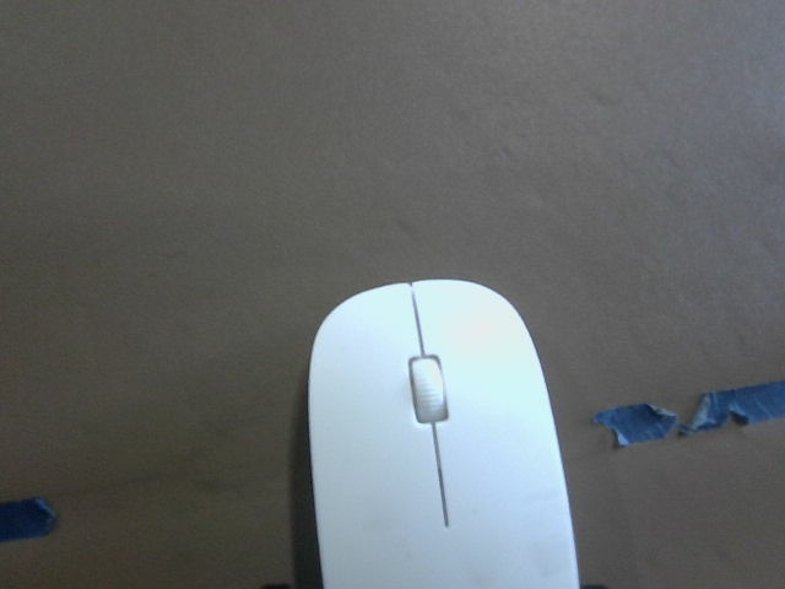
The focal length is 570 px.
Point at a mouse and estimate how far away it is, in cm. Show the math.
Position in the image: (439, 485)
Edges: (311, 450), (555, 429)
Size in the image = sqrt((555 - 311)**2 + (450 - 429)**2) = 245 px
Physical size ~ 5.5 cm
Depth = focal length * physical size / size in the image = 570 * 5.5 / 245 = 12.8 cm
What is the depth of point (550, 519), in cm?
12.4
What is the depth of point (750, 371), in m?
0.152
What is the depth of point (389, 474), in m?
0.124
